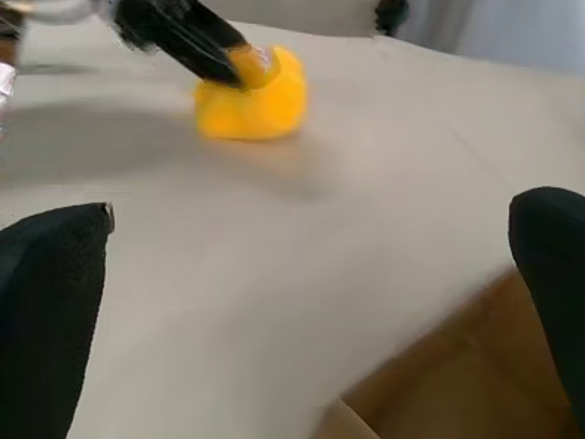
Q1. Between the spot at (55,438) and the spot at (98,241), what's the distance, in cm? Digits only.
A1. 3.3

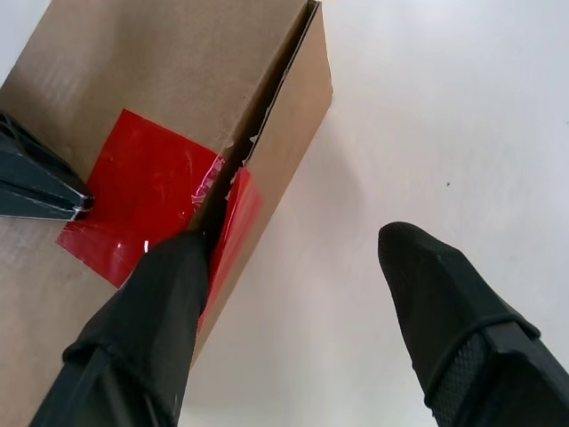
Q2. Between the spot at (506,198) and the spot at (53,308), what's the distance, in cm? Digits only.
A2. 17.0

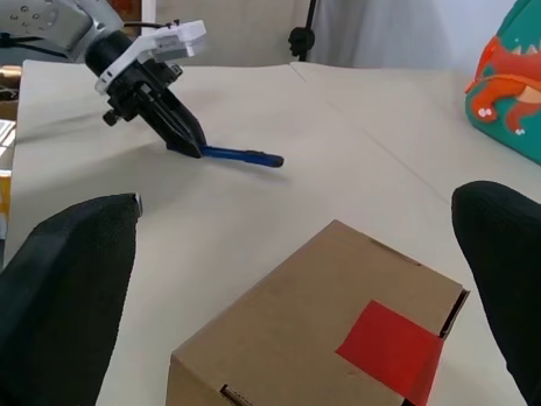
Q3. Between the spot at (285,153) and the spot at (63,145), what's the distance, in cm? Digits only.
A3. 23.1

